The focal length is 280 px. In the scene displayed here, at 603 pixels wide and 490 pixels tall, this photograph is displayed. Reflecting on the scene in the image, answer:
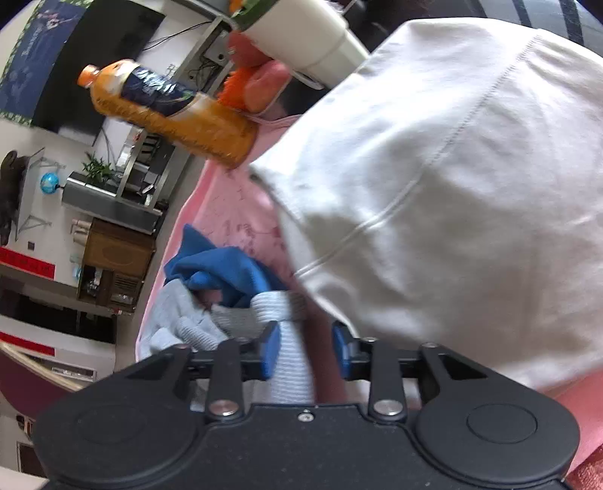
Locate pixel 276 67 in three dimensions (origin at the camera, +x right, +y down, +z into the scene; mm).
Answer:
(-38, -242, 289)

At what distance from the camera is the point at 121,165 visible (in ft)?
5.951

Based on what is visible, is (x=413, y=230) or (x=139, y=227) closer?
(x=413, y=230)

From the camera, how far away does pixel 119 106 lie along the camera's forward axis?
26.1 cm

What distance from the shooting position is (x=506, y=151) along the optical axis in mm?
82

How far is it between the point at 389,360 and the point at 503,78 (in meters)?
0.129

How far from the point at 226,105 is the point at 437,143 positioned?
0.365 meters

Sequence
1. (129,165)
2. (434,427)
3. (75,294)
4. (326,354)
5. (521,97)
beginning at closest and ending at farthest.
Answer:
(434,427) → (521,97) → (326,354) → (129,165) → (75,294)

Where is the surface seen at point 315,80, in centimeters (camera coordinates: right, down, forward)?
(1.0, -20.7, 27.4)

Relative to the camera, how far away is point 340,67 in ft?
0.806

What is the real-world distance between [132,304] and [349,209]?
2744mm

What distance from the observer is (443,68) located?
0.395 ft

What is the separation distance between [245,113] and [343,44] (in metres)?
0.193

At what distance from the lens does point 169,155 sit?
76.20 inches

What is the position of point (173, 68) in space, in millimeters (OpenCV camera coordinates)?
(-1016, -1469, 1591)

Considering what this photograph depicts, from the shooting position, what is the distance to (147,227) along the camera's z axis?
82.68 inches

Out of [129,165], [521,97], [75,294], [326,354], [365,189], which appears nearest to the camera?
[521,97]

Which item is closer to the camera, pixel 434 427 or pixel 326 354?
pixel 434 427

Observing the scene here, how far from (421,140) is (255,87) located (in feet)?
0.919

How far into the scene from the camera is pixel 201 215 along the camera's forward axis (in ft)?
1.484

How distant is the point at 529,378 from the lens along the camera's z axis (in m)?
0.072

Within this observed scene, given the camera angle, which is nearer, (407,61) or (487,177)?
(487,177)
